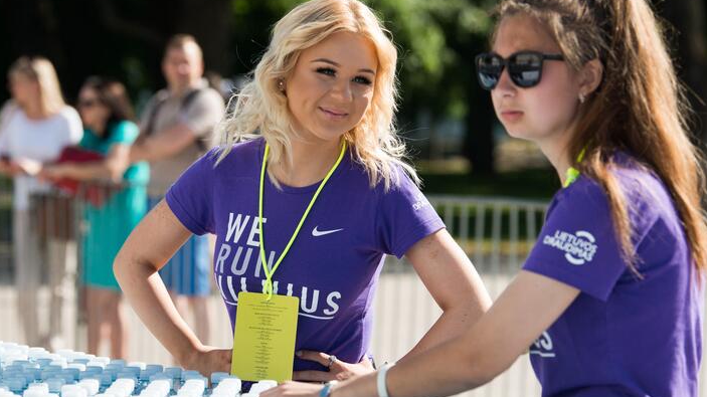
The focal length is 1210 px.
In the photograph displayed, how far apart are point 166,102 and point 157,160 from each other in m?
0.38

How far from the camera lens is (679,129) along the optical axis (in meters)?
2.50

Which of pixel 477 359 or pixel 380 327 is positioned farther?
pixel 380 327

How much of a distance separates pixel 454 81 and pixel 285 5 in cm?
1472

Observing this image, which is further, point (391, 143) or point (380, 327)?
point (380, 327)

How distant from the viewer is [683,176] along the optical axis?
2426mm

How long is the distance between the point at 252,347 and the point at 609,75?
3.72 feet

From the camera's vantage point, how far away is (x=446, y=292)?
2997 millimetres

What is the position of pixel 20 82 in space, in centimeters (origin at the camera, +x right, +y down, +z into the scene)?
(-236, -82, 864)

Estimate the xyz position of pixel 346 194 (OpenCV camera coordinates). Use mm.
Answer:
(-18, -10, 3028)

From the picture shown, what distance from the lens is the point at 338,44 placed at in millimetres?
3028

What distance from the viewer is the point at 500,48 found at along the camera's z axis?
2555 mm

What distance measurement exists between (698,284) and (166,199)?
1.45m

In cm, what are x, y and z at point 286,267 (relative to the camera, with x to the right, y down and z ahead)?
(-17, 17, 301)

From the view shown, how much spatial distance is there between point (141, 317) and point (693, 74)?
13523 mm

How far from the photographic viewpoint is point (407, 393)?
2337mm

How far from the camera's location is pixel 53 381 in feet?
8.38

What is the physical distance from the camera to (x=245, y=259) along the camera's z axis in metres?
3.05

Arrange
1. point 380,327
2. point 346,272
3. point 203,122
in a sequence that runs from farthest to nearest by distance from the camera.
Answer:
point 380,327 → point 203,122 → point 346,272

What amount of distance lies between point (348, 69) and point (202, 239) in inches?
175

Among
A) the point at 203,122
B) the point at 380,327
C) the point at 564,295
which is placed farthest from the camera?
the point at 380,327

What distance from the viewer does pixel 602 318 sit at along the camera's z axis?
2332 mm

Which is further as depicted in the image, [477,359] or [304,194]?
[304,194]
